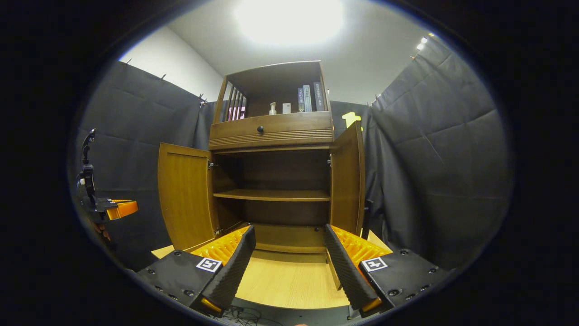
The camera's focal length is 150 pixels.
### Find the distance between pixel <253, 103> and the camera. In centimetres, please. Number only.
99.7

### Find the distance between pixel <200, 105> and the camera. In centimetres, please. Number only.
121.5

### Find the distance between pixel <172, 141> and the camera. In centimetres, please. Number only.
89.9

### Find the distance between pixel <240, 212> and the camera. In centimetres, please. Number only.
89.5

### Find the distance between pixel <381, 131> and the camera. In centimetres, please. Number only.
116.6

### Find the distance between pixel <344, 196> and the camera. In centimetres, please. Number only.
36.1

### Pixel <357, 223> to pixel <200, 105>, how far? In centimetres, please. Number only.
170.7

### Range to pixel <357, 223>? In centimetres, please. Number only.
25.0

